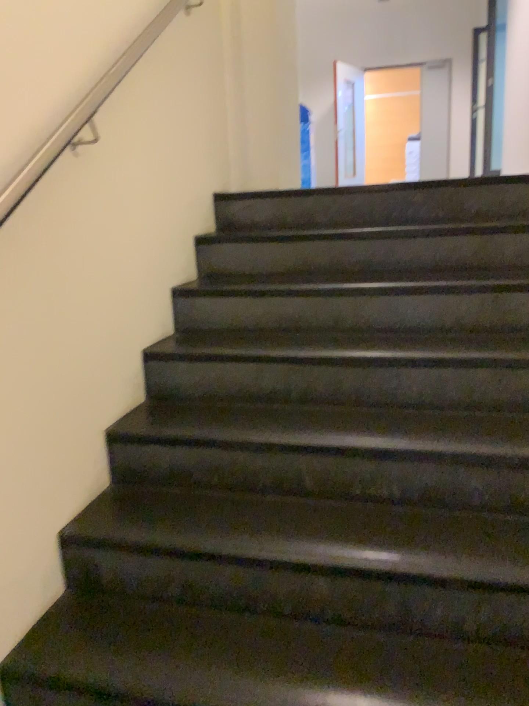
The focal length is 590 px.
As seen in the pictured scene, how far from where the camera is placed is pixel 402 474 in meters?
1.49

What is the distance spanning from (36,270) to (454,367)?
115 cm

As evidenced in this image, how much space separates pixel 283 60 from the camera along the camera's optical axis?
263 cm

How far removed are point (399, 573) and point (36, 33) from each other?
1.49m

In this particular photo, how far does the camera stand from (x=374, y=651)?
49.1 inches

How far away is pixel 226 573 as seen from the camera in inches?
53.6

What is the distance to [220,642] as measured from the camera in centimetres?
131

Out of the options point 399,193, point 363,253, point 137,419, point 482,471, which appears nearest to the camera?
point 482,471

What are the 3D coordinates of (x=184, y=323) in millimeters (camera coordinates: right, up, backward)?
(-280, 80, -2094)

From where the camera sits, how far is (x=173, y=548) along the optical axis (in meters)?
1.40

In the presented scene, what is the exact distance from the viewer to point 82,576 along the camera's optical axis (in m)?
1.47

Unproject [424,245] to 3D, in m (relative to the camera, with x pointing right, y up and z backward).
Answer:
(0.58, 0.36, -2.13)

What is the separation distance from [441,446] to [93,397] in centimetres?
95

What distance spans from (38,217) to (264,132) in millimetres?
1558

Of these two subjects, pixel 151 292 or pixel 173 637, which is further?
pixel 151 292

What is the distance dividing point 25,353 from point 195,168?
1.34m

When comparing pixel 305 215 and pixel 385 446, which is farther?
pixel 305 215

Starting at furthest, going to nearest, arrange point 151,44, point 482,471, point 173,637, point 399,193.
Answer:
point 399,193, point 151,44, point 482,471, point 173,637

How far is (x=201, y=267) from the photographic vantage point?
232 centimetres

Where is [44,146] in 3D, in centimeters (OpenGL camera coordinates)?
(-49, 44, -131)

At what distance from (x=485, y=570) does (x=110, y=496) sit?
0.99 meters

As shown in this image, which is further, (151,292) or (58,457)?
(151,292)

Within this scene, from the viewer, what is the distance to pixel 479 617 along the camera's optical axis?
1223 millimetres
